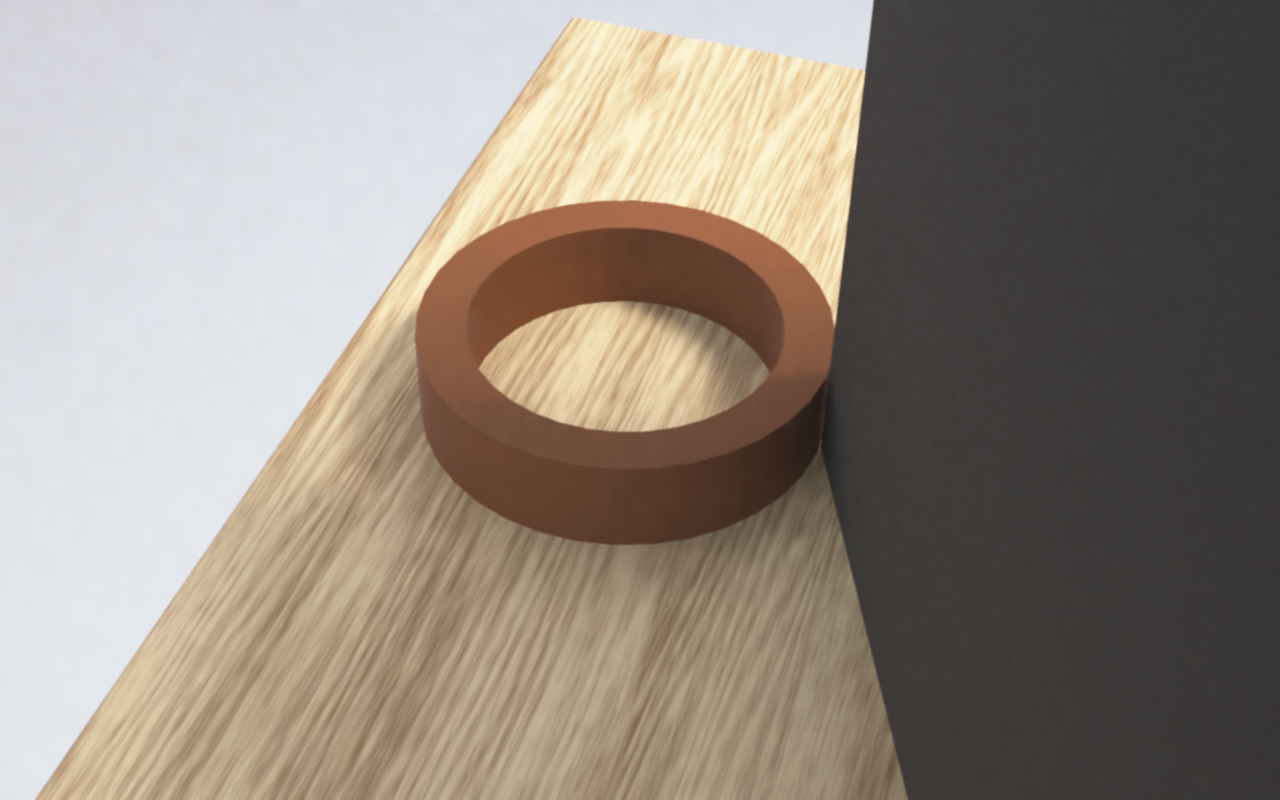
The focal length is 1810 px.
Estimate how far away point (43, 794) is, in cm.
35.8
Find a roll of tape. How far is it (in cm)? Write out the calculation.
Location: (633, 466)
Opposite edges: (418, 372), (828, 372)
Apparent size = 828 - 418 = 410 px
True size ≈ 9.5 cm
Distance = focal length · true size / apparent size = 1810 · 9.5 / 410 = 41.9 cm
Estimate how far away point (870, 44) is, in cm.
36.0
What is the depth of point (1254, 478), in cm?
19.0
